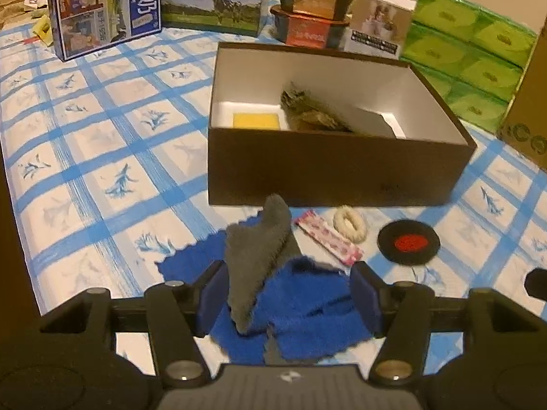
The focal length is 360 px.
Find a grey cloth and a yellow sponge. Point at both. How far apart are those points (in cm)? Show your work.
Grey cloth: at (259, 249), depth ≈ 37.3 cm
Yellow sponge: at (270, 117), depth ≈ 53.8 cm
Gap across the image ≈ 16.9 cm
Depth gap = 53.8 − 37.3 = 16.5 cm
Straight-line distance = √(gap across the image² + depth gap²) = √(16.9² + 16.5²) = 23.6 cm
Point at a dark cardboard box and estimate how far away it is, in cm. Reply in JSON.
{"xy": [312, 169], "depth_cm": 41.7}
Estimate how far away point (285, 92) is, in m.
0.590
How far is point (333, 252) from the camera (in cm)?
41.1
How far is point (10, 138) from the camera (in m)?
0.480
